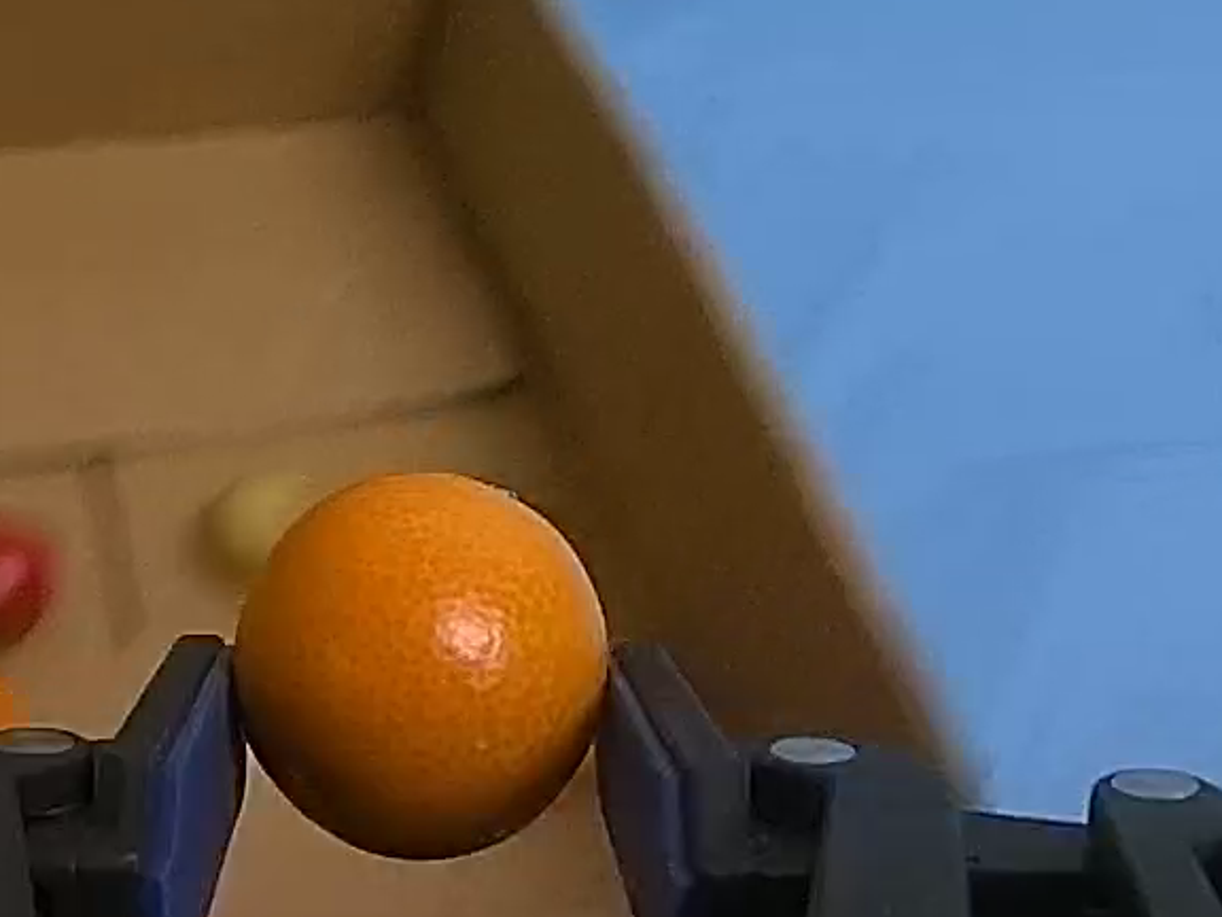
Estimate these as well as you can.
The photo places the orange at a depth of 133mm.
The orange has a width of 34mm.
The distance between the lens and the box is 491mm.
